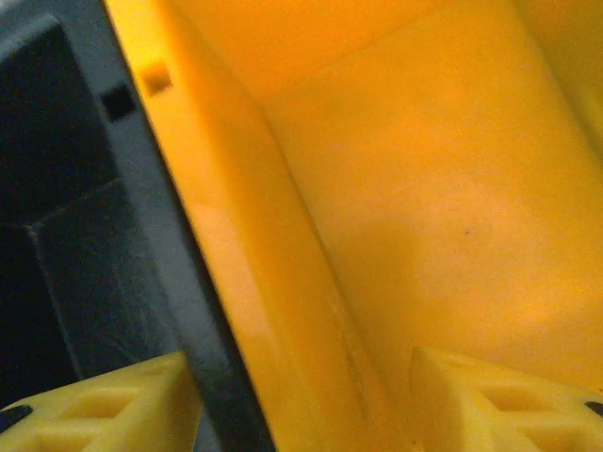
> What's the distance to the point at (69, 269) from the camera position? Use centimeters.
Roughly 16.9 centimeters.
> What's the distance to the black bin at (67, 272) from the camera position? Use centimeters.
Roughly 16.9 centimeters.
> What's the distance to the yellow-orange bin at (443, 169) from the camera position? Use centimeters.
Roughly 13.8 centimeters.
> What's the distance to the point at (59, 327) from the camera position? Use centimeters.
Roughly 16.7 centimeters.
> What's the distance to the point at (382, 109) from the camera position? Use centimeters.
Roughly 14.3 centimeters.
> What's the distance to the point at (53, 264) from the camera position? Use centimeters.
Roughly 17.0 centimeters.
